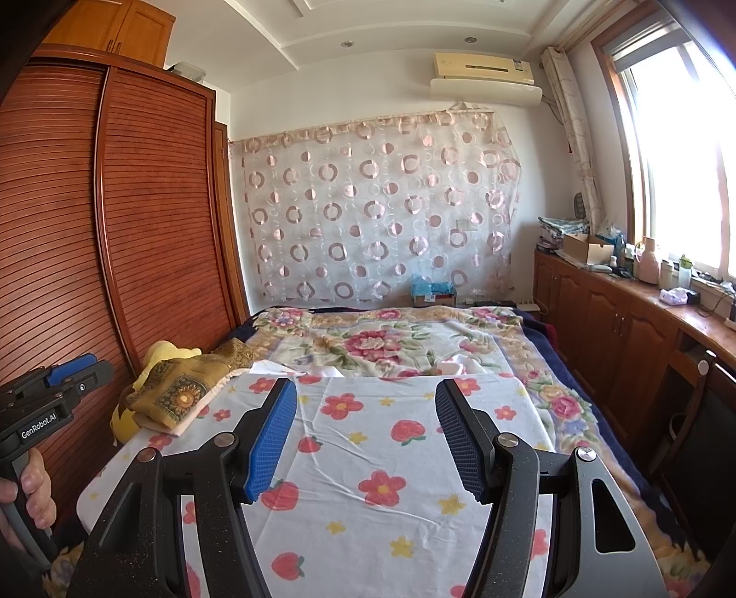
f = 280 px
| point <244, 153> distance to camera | 2.0 meters. |
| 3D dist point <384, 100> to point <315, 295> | 1.7 meters. |
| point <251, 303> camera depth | 2.4 meters. |
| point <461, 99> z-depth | 1.6 meters. |
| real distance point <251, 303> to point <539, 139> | 2.8 meters. |
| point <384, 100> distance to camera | 1.7 meters. |
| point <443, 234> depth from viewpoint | 2.0 meters. |
